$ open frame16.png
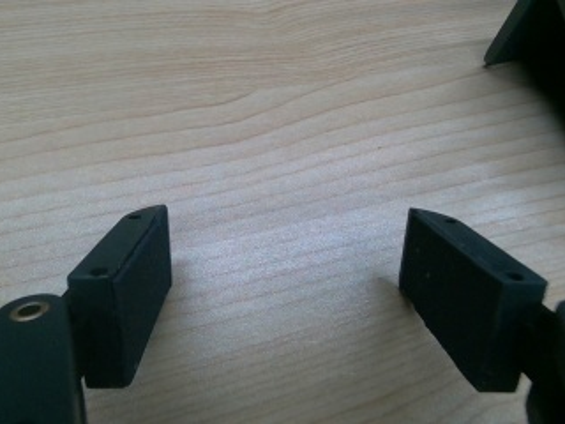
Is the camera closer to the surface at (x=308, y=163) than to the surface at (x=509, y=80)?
Yep.

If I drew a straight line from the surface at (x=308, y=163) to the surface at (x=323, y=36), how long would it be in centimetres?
6.7

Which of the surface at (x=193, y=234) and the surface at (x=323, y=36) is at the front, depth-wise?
surface at (x=193, y=234)

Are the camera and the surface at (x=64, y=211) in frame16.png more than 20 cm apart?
Nope.

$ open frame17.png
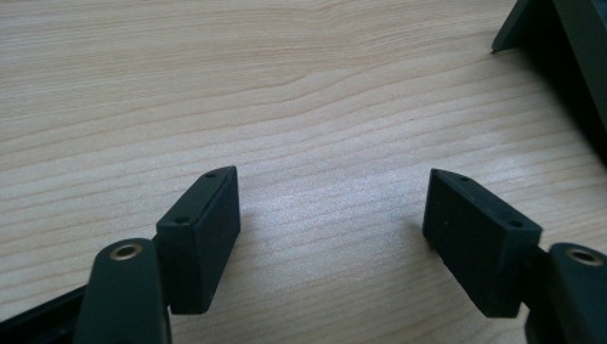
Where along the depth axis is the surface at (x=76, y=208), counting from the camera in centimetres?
11.3

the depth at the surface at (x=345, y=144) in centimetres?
12.9

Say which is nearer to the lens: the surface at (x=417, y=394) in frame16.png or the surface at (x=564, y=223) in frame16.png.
surface at (x=417, y=394) in frame16.png

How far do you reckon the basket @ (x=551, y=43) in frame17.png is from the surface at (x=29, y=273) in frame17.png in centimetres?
24.6

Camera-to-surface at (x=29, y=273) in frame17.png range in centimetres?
10.2

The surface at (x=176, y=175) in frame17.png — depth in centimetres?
12.0

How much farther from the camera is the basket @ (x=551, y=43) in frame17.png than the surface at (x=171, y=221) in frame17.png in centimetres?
9.2

